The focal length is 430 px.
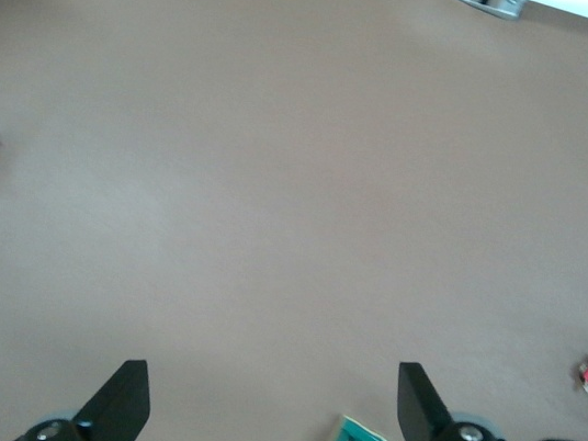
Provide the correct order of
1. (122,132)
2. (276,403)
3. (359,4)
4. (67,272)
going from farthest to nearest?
(359,4), (122,132), (67,272), (276,403)

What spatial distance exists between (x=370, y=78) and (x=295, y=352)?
31.4 centimetres

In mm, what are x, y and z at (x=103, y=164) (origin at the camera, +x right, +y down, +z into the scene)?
(-214, -64, 481)

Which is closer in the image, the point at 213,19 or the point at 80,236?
the point at 80,236

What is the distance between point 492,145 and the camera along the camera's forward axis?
0.45 m

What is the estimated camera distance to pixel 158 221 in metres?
0.45

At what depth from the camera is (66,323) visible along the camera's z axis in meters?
0.43

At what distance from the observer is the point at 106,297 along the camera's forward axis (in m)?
0.43

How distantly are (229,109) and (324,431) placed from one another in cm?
35.2

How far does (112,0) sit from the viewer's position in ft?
1.83

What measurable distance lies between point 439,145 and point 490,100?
82 millimetres

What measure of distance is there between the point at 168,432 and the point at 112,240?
200mm

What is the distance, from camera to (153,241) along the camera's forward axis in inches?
17.57

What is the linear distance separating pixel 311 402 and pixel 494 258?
8.83 inches

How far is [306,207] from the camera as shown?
445 millimetres

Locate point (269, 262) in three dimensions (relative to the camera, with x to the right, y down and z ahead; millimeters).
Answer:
(-25, 43, 430)

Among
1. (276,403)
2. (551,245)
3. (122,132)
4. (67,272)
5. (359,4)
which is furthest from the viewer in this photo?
(359,4)

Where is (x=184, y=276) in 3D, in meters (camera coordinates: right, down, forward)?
(-0.111, 0.057, 0.432)

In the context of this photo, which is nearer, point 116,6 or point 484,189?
point 484,189

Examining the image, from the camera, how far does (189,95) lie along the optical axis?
1.641ft

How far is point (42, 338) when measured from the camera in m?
0.42

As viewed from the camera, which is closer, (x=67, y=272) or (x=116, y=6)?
(x=67, y=272)

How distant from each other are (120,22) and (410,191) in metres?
0.42
